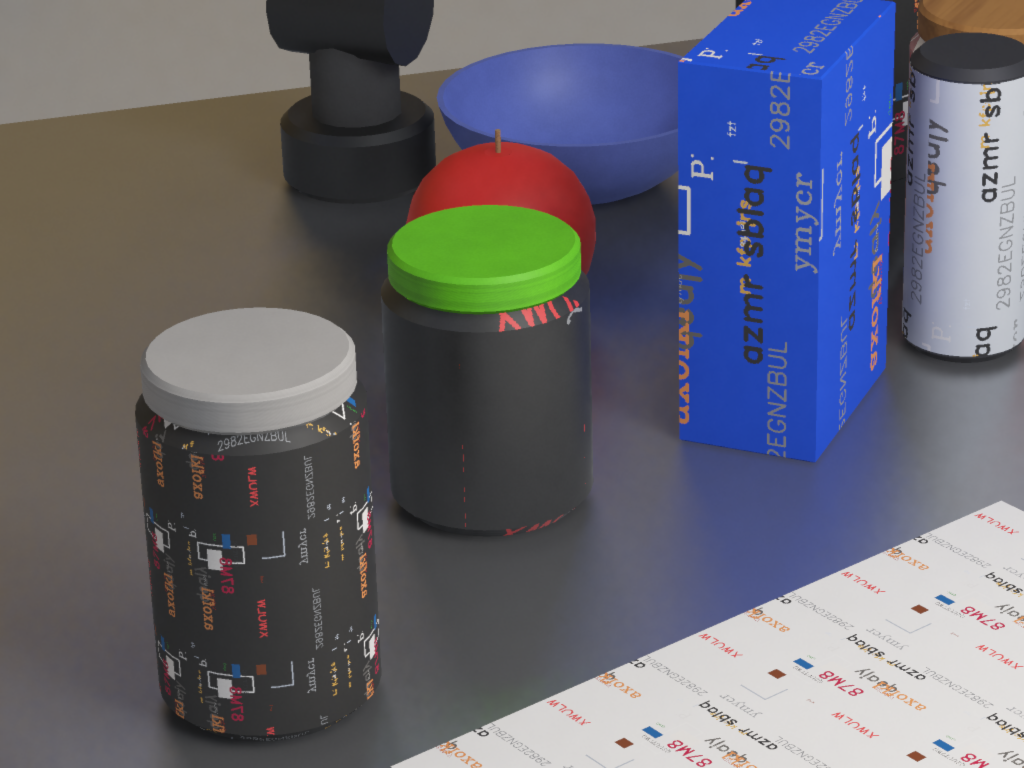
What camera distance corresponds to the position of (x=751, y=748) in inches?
42.99

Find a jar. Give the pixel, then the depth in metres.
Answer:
(259, 522), 1.061 metres

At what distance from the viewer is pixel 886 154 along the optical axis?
130.8 cm

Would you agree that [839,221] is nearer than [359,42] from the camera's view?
Yes

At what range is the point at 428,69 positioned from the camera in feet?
11.520

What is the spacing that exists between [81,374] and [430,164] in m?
0.253

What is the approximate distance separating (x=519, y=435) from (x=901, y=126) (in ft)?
1.317

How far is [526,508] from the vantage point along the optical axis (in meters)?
1.225

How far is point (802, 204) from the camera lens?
1235 millimetres

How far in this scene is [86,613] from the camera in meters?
1.189

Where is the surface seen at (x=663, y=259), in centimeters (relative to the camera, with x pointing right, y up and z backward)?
(7.0, 5.8, -146.9)

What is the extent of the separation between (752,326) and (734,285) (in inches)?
0.73

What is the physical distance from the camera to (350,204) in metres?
1.539

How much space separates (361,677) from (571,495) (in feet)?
0.524

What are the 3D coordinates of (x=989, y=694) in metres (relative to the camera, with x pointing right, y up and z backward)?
(0.169, -0.110, -1.119)

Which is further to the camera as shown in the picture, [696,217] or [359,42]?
[359,42]

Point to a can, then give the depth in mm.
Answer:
(965, 198), 1324 mm

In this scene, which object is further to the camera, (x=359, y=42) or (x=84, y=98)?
(x=84, y=98)

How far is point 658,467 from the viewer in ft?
4.207
